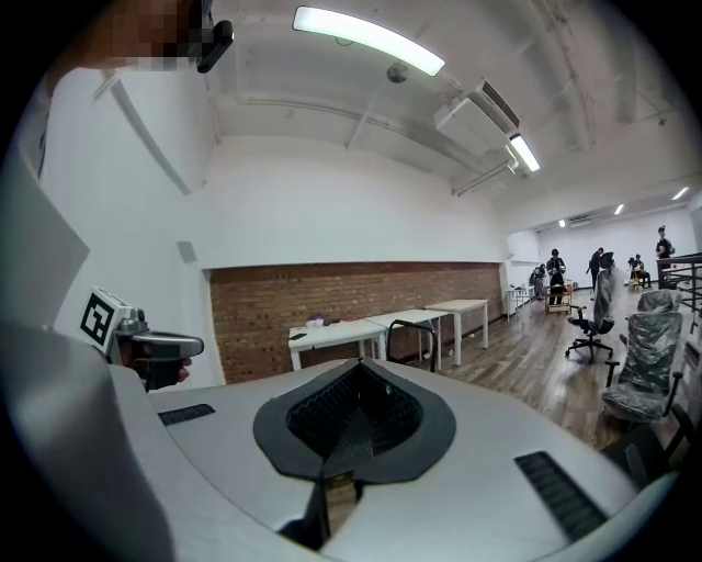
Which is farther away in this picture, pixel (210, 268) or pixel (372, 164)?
pixel (372, 164)

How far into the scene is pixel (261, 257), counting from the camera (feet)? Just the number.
4.8

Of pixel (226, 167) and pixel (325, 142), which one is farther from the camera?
pixel (325, 142)

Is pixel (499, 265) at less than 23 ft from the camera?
yes

